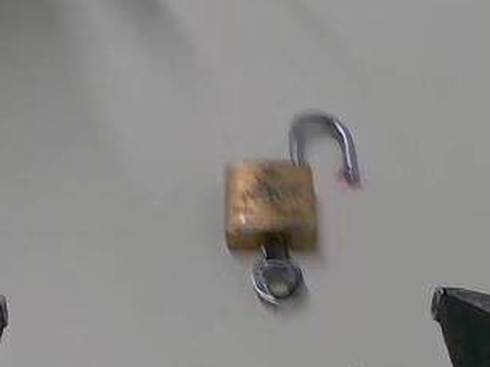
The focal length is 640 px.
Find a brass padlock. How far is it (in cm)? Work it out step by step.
Pixel: (270, 192)
Endpoints: (227, 168), (315, 218)
Span in the image = sqrt((315 - 227)^2 + (218 - 168)^2) = 101 px
Physical span ≈ 2.8 cm
Distance = focal length * physical span / span in the image = 640 * 2.8 / 101 = 17.7 cm
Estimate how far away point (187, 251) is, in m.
0.172
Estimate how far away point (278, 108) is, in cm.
19.7
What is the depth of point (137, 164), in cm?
18.9
